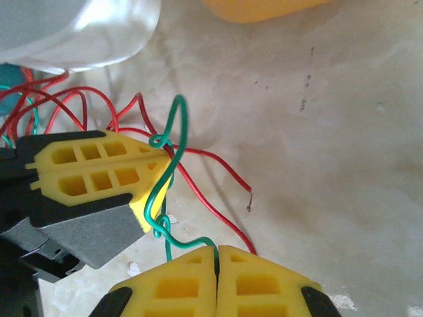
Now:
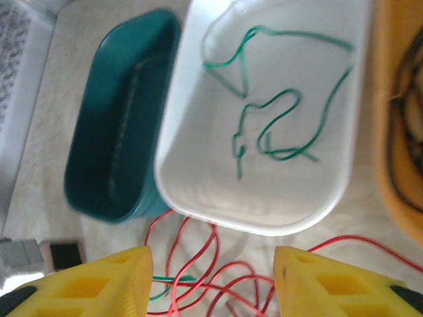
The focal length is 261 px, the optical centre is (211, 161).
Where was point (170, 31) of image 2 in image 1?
out of view
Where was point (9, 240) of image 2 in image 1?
out of view
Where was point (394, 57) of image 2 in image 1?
out of view
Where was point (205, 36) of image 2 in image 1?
out of view
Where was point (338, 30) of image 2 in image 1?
out of view
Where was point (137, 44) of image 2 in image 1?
out of view
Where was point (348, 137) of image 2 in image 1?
out of view
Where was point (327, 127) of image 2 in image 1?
out of view
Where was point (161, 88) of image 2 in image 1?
out of view
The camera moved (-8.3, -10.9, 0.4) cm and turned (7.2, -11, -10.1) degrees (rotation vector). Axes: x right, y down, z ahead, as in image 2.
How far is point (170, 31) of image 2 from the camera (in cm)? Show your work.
In image 1: out of view, so can't triangulate
Depth by eye: about 31.2 cm
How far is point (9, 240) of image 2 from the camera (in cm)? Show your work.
In image 1: out of view, so can't triangulate
Depth by eye: about 19.7 cm
